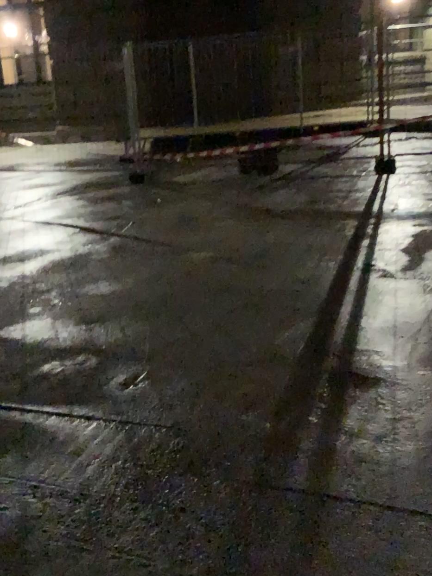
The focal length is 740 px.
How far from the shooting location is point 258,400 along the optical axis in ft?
10.7

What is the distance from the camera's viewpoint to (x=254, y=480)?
2599mm

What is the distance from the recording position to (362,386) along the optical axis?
3.33 metres

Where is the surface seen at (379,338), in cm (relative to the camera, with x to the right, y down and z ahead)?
(83, 25, 384)

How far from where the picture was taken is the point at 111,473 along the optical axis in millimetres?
2676

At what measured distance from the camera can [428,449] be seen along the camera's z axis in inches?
109

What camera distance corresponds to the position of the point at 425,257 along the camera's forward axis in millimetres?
5007

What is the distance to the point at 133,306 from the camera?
15.1 feet

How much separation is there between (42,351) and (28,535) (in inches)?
63.4

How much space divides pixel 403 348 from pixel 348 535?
1.59 meters

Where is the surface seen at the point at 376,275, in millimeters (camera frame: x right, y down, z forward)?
(1022, -83, 4788)

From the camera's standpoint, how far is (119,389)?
11.1ft

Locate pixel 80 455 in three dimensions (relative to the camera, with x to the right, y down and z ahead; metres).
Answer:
(-0.51, 0.63, 2.81)

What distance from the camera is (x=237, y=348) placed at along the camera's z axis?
12.6 ft
